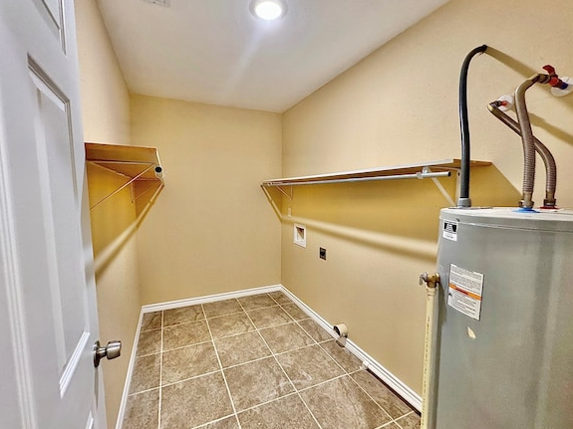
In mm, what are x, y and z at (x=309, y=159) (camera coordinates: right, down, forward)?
(243, -581, 2761)

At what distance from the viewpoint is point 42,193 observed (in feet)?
1.63

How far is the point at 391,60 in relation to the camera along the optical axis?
69.7 inches

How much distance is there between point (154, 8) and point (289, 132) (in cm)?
187

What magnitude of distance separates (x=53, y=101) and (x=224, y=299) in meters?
2.95

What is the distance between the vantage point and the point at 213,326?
257 cm

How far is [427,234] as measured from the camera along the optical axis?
61.1 inches

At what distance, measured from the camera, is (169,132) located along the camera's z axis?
110 inches

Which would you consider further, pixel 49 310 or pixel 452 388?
pixel 452 388

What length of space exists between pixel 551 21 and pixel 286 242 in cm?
273

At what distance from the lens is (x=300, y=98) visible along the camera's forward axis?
282cm

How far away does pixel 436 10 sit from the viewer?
1.49 metres

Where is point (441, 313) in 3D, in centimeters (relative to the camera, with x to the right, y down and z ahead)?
(56, 36, 93)

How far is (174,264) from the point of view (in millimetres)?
2953

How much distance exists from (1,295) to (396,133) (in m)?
1.90

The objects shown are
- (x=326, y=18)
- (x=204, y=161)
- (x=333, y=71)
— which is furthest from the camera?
(x=204, y=161)

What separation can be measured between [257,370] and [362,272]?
43.9 inches

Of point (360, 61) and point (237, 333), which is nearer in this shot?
point (360, 61)

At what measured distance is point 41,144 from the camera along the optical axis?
0.52 meters

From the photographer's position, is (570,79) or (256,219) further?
(256,219)

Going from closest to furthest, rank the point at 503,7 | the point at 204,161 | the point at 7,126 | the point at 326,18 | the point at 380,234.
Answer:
the point at 7,126 → the point at 503,7 → the point at 326,18 → the point at 380,234 → the point at 204,161

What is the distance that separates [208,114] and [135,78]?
802mm

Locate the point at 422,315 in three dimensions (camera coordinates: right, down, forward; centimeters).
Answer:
(84, 62, 158)
